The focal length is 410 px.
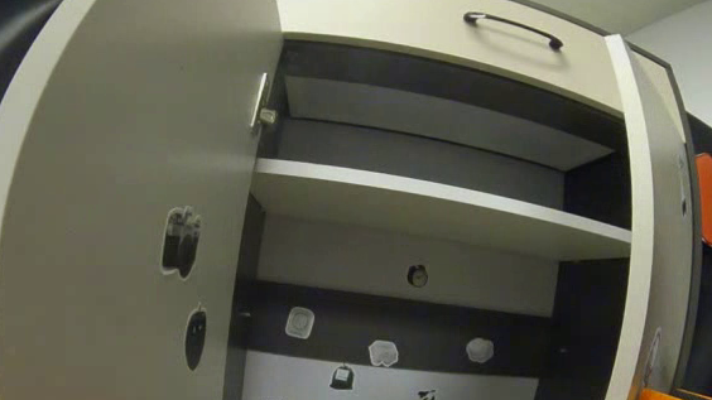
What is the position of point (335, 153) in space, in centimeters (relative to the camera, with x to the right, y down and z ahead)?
(-3.1, -8.2, 61.7)

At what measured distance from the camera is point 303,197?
16.82 inches

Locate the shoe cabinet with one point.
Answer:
(428, 207)

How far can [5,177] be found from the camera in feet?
0.216

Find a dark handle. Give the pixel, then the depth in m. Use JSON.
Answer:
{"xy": [515, 28], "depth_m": 0.399}

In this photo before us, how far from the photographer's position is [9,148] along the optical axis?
68 mm

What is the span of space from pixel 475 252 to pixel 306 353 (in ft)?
1.011

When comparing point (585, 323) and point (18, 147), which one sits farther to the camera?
point (585, 323)

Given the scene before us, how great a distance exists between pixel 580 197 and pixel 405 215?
1.084 ft

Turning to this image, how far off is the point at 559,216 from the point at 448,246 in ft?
0.793

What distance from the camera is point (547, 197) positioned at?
2.070ft

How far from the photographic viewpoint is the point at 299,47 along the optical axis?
1.273ft

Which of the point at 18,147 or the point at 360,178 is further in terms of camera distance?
the point at 360,178

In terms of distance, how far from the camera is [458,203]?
362 mm

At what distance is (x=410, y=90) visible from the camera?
457 millimetres

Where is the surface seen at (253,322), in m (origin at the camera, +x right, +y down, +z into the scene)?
(-0.150, 0.198, 0.546)

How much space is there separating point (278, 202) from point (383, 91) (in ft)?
0.664

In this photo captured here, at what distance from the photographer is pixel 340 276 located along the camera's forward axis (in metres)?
0.570

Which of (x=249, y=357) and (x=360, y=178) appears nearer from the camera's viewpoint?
(x=360, y=178)
